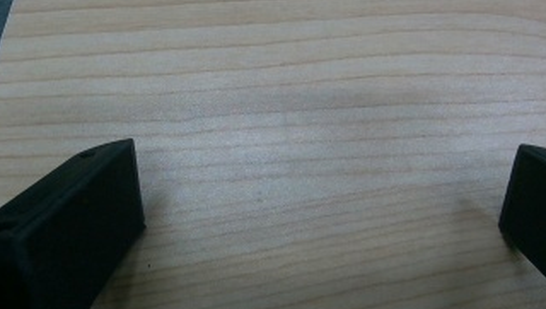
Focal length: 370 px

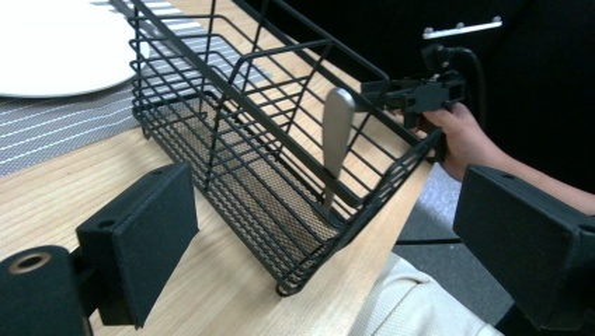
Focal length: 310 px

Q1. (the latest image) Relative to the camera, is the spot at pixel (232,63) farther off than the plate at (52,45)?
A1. Yes.

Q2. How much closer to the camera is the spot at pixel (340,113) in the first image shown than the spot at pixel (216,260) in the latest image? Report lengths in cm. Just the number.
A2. 11.5

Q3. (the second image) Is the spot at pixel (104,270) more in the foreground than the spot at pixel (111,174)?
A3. Yes.

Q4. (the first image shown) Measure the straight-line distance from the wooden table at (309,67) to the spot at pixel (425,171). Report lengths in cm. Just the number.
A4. 4.7

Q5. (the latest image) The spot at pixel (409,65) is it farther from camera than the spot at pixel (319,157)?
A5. Yes.

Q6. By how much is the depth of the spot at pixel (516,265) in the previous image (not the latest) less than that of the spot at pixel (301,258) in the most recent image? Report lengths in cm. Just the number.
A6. 16.0

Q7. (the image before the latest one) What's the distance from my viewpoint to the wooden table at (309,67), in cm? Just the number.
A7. 11.6

